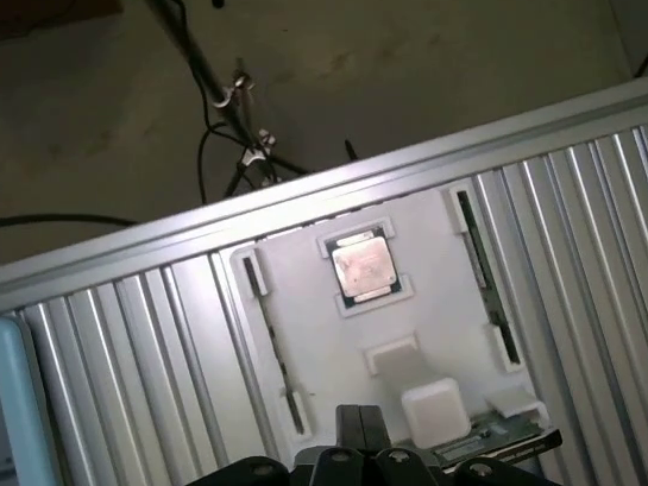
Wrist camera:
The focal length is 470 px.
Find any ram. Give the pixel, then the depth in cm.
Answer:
column 504, row 435, 30.2 cm
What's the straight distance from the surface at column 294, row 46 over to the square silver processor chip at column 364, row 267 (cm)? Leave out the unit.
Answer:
108.3
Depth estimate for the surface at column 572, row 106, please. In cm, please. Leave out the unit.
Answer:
38.4
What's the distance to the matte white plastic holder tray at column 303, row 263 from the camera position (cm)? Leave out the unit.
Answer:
36.8
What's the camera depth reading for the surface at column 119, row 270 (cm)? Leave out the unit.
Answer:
37.2
